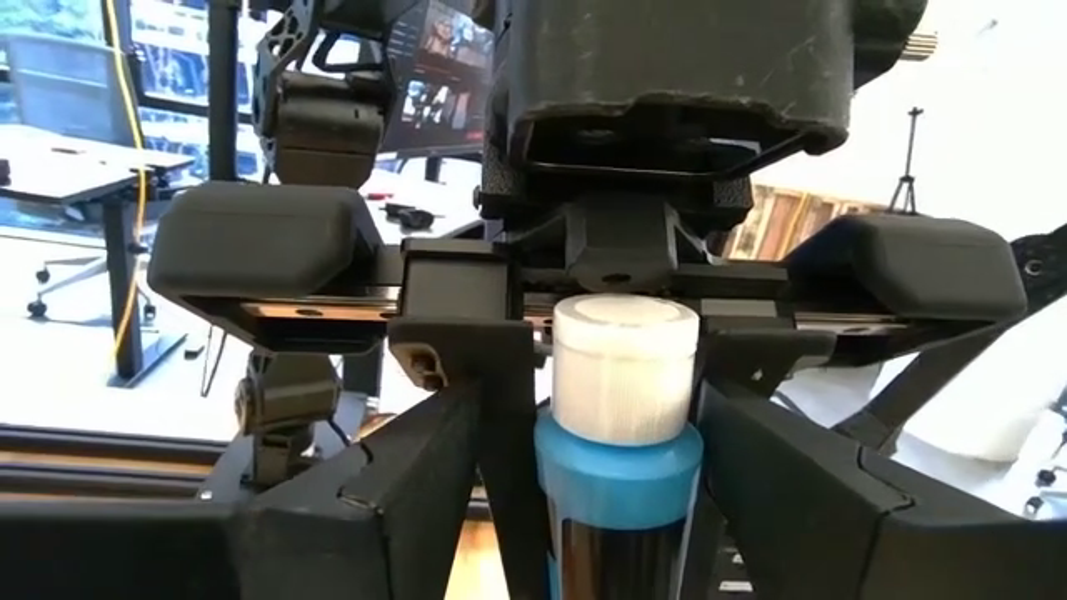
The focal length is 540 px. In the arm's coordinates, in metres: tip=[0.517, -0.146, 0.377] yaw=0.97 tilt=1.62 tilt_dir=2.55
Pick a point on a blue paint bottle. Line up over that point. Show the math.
Blue paint bottle: pixel (622, 475)
Going straight down, the gripper lands at: (588, 399)
Offset right in the image ≈ 0.003 m
Offset up in the image ≈ -0.024 m
Image right, in the arm's axes = (cos(yaw), sin(yaw)) = (cos(0.97), sin(0.97)) = (0.565, 0.825)
Image up, in the arm's axes = (-sin(yaw), cos(yaw)) = (-0.825, 0.565)
Move = offset right · image right + offset up · image up = 0.003 · (0.565, 0.825) + (-0.024) · (-0.825, 0.565) = (0.021, -0.011) m
New position = tip + move = (0.517, -0.146) + (0.021, -0.011) = (0.538, -0.157) m
Distance to move = √(0.021² + (-0.011)²) = 0.024 m
Lined up already (within 0.02 m)? 0.024 ≥ 0.02, so no
